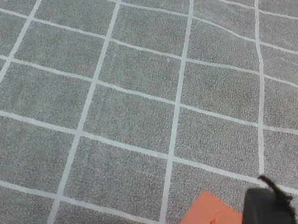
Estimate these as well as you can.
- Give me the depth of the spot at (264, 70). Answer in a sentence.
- The spot at (264, 70) sits 13.2 inches from the camera.
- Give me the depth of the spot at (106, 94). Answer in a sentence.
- The spot at (106, 94) sits 11.2 inches from the camera.
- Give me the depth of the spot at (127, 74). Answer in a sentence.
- The spot at (127, 74) sits 11.8 inches from the camera.
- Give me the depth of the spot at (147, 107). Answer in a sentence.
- The spot at (147, 107) sits 11.2 inches from the camera.
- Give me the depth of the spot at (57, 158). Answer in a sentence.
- The spot at (57, 158) sits 9.7 inches from the camera.
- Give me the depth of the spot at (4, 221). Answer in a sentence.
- The spot at (4, 221) sits 8.6 inches from the camera.
